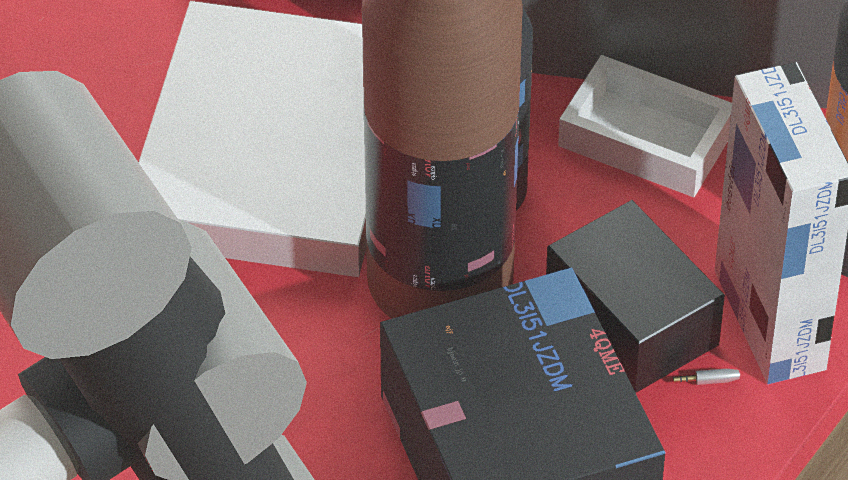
**Question:** Tell me the distance between the camera and pixel [351, 171].
A: 101 cm
B: 404 cm
C: 202 cm
D: 811 cm
**Answer:** C

**Question:** Estimate the camera's range to the tray at [646, 125].
A: 208 cm
B: 96 cm
C: 141 cm
D: 306 cm
**Answer:** A

**Question:** How far does the camera sit from pixel [784, 59]?
A: 51 cm
B: 81 cm
C: 129 cm
D: 206 cm
**Answer:** D

**Question:** How far is the box at [782, 222] from where the picture was taken?
A: 185 cm
B: 375 cm
**Answer:** A

**Question:** Looking at this photo, what's the depth of pixel [660, 305]?
A: 193 cm
B: 281 cm
C: 409 cm
D: 132 cm
**Answer:** A

